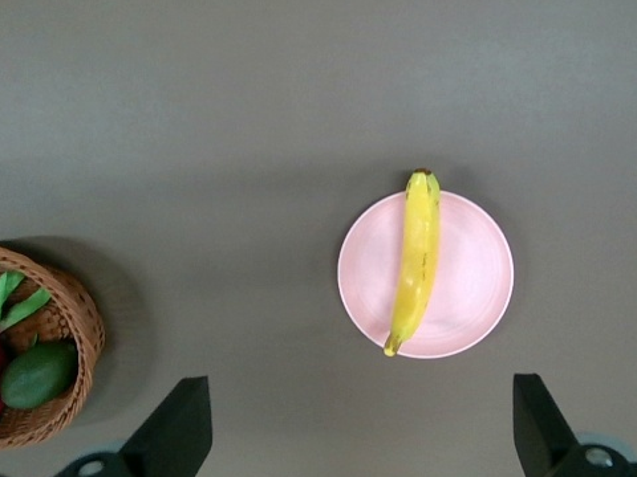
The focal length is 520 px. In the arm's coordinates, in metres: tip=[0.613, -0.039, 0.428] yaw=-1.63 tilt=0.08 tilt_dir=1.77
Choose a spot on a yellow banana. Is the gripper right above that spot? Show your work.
Yellow banana: at (421, 241)
Going straight down, the gripper lands at: (411, 207)
Error right in the picture: about 0.010 m
Error up in the picture: about -0.036 m
Picture right, in the arm's axes = (cos(yaw), sin(yaw)) = (cos(-1.63), sin(-1.63)) = (-0.059, -0.998)
Picture up, in the arm's axes = (-sin(yaw), cos(yaw)) = (0.998, -0.059)
Move = error right * picture right + error up * picture up = 0.010 * (-0.059, -0.998) + (-0.036) * (0.998, -0.059) = (-0.037, -0.008) m
Target = tip + move = (0.613, -0.039) + (-0.037, -0.008) = (0.576, -0.047) m
Length of the move = sqrt((-0.037)^2 + (-0.008)^2) = 0.038 m
Lined up (within 0.02 m)? 0.038 >= 0.02, so no
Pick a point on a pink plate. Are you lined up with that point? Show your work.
Pink plate: at (474, 282)
Going straight down, the gripper lands at: (411, 207)
Error right in the picture: about 0.070 m
Error up in the picture: about -0.098 m
Picture right, in the arm's axes = (cos(yaw), sin(yaw)) = (cos(-1.63), sin(-1.63)) = (-0.059, -0.998)
Picture up, in the arm's axes = (-sin(yaw), cos(yaw)) = (0.998, -0.059)
Move = error right * picture right + error up * picture up = 0.070 * (-0.059, -0.998) + (-0.098) * (0.998, -0.059) = (-0.102, -0.064) m
Target = tip + move = (0.613, -0.039) + (-0.102, -0.064) = (0.511, -0.103) m
Length of the move = sqrt((-0.102)^2 + (-0.064)^2) = 0.120 m
Lined up (within 0.02 m)? 0.120 >= 0.02, so no
